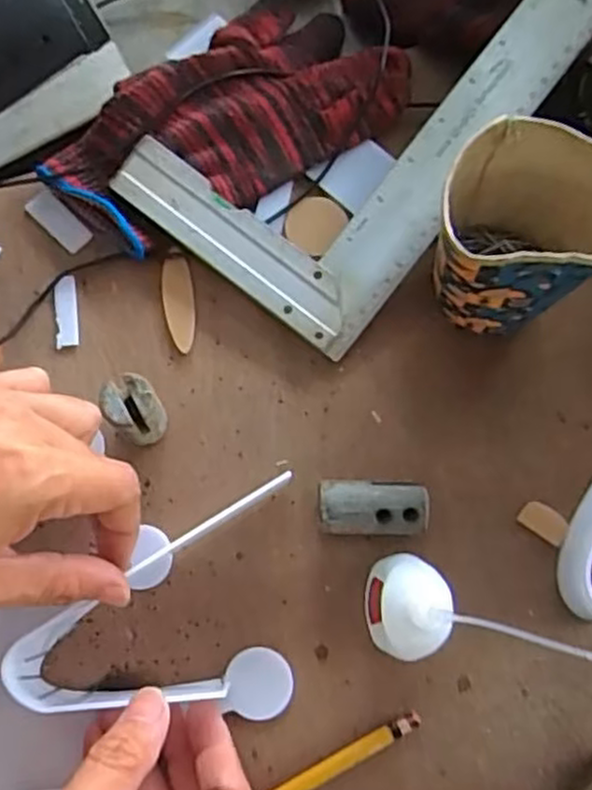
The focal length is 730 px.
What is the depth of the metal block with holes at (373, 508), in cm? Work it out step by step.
Edges: (318, 506), (429, 508)
Real size ≈ 5.3 cm
Apparent size = √((429 - 318)² + (508 - 506)²) = 111 px
Distance = focal length × real size / apparent size = 730 × 5.3 / 111 = 34.9 cm
